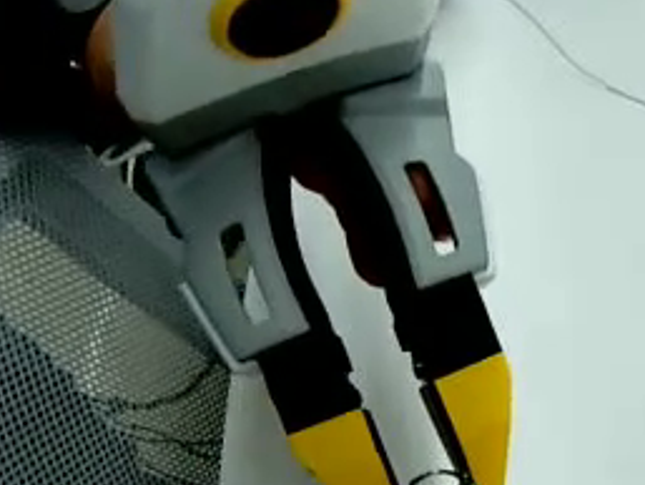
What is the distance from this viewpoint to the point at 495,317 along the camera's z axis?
0.260 metres

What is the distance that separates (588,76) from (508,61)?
2.74 inches

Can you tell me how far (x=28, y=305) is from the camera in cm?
21.3

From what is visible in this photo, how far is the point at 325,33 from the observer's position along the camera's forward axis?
108 mm

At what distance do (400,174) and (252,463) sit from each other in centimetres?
16.3

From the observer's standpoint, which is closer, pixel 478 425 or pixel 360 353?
pixel 478 425

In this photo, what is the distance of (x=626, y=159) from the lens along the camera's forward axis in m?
0.325

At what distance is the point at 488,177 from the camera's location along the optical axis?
329mm

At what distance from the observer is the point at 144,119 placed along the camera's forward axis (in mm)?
119

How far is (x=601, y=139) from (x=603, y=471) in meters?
0.244

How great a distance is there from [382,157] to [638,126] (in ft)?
1.020

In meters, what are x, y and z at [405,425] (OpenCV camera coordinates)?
(0.037, 0.084, 0.231)

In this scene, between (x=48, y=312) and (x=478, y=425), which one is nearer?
(x=478, y=425)

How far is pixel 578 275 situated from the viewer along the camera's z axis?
0.881 ft

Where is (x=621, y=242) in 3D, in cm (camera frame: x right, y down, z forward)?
(17.4, -0.6, 27.8)

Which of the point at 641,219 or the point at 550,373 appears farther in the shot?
the point at 641,219

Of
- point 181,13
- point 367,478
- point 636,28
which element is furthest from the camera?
point 636,28

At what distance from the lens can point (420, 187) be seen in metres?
0.140

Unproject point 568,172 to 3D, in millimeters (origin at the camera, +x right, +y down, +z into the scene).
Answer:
(158, -52, 323)

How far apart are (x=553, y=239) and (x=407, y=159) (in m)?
0.186

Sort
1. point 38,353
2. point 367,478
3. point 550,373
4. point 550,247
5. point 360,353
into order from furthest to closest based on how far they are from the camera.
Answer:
point 550,247 → point 360,353 → point 550,373 → point 38,353 → point 367,478

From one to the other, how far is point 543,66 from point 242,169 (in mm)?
368

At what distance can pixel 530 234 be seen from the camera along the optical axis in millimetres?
292
